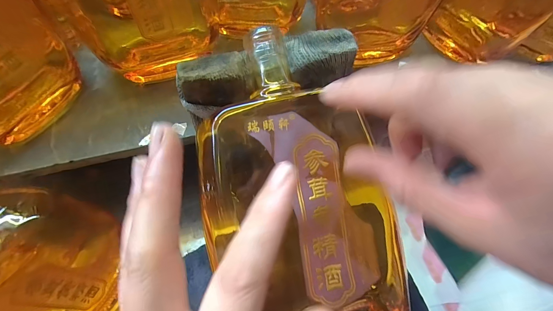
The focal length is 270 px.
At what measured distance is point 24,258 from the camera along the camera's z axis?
0.560ft

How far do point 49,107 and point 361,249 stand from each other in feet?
0.91

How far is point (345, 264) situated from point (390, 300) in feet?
0.14

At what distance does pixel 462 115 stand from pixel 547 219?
0.145ft

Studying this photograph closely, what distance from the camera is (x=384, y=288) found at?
0.16 m

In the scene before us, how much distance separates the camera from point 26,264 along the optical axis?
0.562 ft

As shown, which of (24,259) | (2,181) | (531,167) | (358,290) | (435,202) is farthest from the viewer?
(2,181)

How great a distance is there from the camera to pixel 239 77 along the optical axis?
0.546 feet

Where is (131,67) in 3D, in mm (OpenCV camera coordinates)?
(-130, -79, 240)

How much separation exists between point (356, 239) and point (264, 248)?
7.5 centimetres

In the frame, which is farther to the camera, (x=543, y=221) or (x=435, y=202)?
(x=435, y=202)

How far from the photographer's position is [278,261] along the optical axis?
0.551 ft

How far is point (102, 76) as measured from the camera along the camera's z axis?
25.6 cm

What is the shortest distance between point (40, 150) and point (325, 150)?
0.24 meters

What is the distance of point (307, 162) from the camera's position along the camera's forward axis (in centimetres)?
14.8

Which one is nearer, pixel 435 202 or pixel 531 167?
pixel 531 167

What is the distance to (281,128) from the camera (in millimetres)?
145

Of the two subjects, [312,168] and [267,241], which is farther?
[312,168]

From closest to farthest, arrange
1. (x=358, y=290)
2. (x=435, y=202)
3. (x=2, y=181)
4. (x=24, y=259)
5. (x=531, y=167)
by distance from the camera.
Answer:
(x=531, y=167) < (x=435, y=202) < (x=358, y=290) < (x=24, y=259) < (x=2, y=181)

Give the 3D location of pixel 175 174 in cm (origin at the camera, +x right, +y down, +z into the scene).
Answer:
(-3.9, 0.7, 10.3)

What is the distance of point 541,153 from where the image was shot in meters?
0.08

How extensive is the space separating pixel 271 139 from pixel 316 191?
3.8 cm

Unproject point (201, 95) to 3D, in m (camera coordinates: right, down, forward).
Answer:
(-0.048, -0.038, 0.170)
